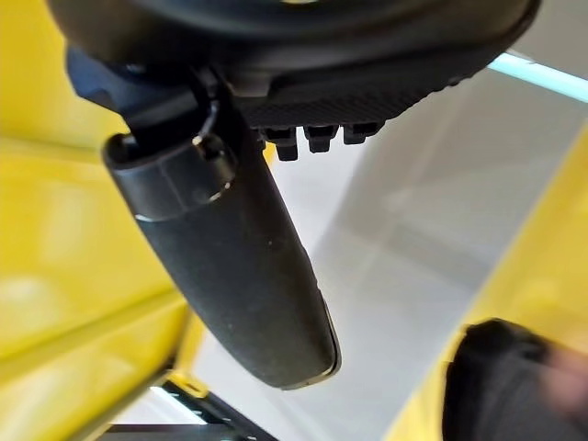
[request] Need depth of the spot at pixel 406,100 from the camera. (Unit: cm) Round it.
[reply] 6 centimeters
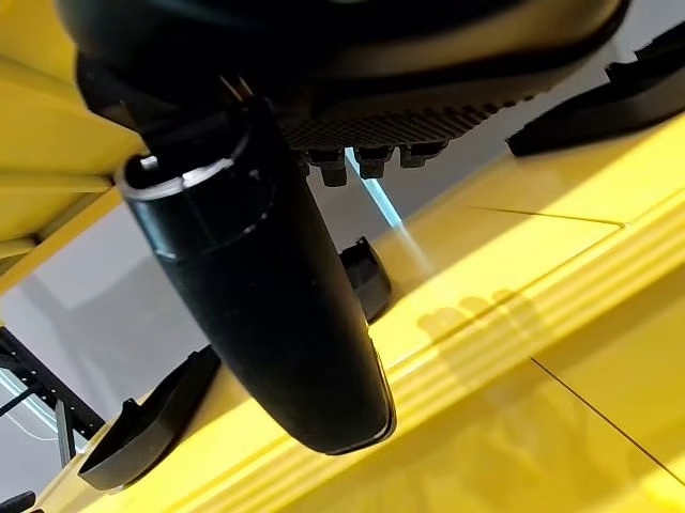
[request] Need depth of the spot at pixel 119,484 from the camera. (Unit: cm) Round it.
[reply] 33 centimeters
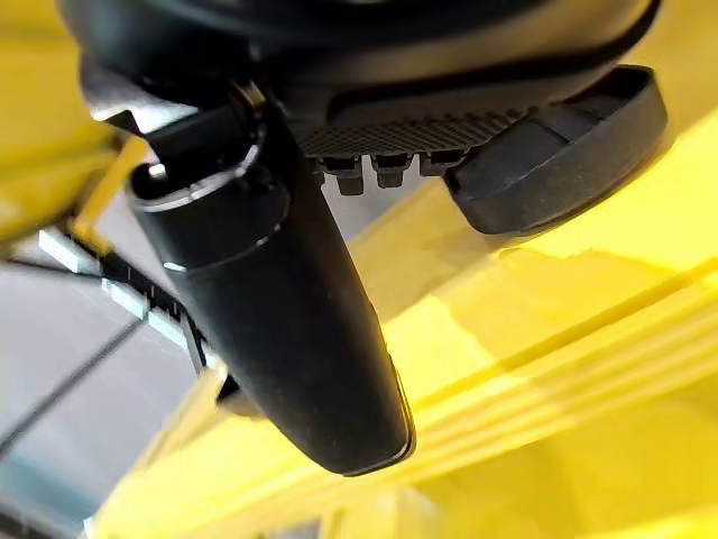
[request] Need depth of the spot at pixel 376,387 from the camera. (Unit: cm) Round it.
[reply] 7 centimeters
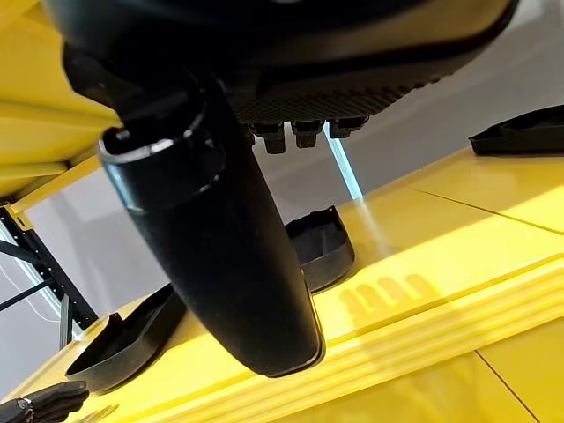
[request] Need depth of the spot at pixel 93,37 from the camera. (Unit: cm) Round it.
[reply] 4 centimeters
